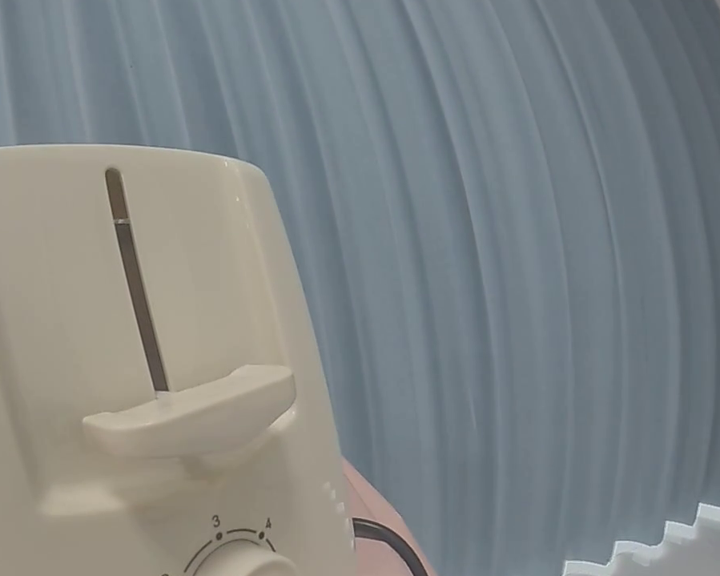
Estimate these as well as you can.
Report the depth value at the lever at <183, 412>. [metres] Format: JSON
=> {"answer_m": 0.068}
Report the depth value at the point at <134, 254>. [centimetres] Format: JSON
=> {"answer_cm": 9.5}
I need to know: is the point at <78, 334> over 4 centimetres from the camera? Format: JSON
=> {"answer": true}
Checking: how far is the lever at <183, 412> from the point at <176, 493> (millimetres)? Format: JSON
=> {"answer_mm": 27}
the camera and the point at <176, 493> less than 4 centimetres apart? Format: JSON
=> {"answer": false}
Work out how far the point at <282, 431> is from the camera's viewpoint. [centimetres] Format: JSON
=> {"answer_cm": 11.1}
